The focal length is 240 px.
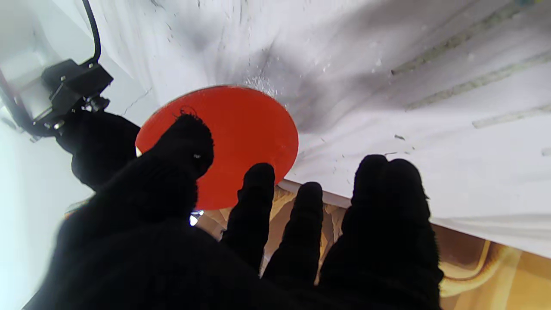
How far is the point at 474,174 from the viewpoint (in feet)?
0.85

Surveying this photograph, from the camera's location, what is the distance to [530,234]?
0.28 meters

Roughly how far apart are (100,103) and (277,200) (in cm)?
64.9

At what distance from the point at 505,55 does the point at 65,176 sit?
124.6cm

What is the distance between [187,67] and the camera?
0.46 meters

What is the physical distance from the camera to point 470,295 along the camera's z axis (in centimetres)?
37.1

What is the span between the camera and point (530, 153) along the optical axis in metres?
0.20

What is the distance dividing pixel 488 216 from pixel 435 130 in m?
0.16

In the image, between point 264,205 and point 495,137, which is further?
point 495,137

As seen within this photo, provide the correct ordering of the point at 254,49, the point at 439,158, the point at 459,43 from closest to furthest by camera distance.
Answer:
the point at 459,43 < the point at 439,158 < the point at 254,49

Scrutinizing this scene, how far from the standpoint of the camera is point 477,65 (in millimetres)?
176

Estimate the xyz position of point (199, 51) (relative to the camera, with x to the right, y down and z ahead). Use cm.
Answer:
(-12.2, -17.4, 38.4)

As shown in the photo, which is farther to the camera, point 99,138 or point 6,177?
point 6,177

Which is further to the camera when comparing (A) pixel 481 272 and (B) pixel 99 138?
(A) pixel 481 272

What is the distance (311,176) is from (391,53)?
1.176ft

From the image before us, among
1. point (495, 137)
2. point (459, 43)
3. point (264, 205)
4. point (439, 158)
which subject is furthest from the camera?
point (439, 158)

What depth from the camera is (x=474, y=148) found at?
9.23 inches

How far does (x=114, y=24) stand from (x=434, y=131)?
0.62m

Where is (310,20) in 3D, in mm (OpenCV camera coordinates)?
(35, -133, 226)

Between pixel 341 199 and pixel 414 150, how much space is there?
0.35m

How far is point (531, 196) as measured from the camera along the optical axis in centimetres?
23.7

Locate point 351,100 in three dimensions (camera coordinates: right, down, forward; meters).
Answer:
(0.092, -0.068, 0.279)

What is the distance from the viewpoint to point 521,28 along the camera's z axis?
14.5cm
